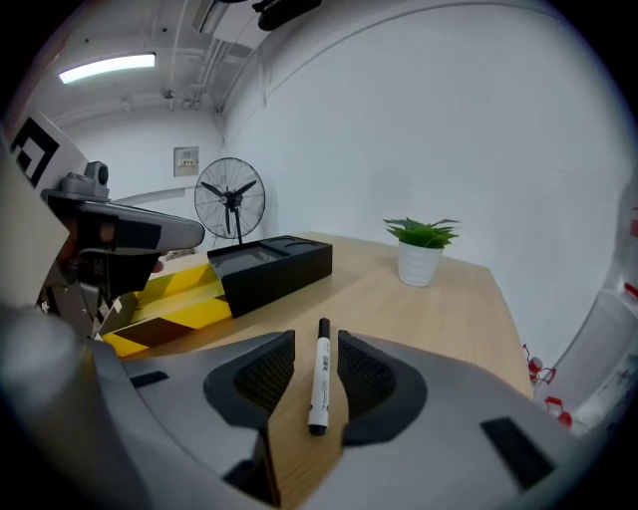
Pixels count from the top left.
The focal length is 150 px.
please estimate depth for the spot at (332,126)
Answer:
26.9 inches
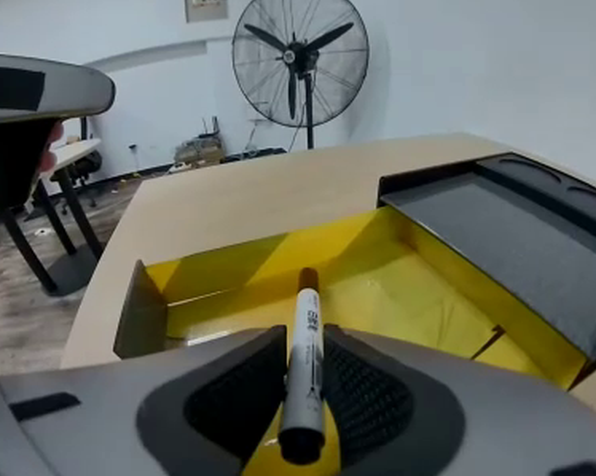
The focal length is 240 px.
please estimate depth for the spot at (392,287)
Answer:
7.4 inches
